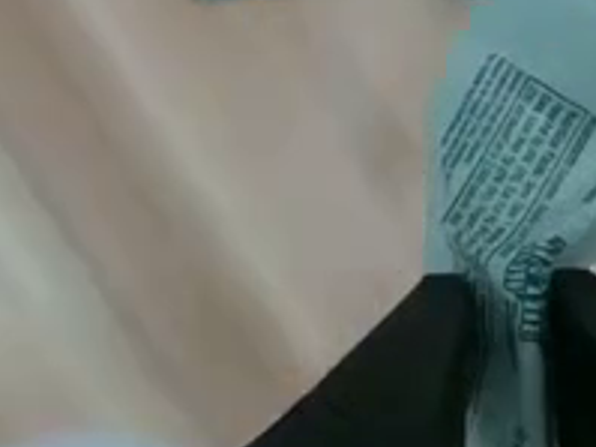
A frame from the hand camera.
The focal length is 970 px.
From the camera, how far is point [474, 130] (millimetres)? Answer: Estimated at 111mm.
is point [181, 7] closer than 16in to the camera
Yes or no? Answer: Yes.
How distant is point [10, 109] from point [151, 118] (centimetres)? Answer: Straight line: 3.3cm.
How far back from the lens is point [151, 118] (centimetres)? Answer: That's 20.6cm.
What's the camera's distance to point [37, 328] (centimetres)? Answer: Somewhere near 22.9cm.
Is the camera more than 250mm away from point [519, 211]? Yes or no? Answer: No.
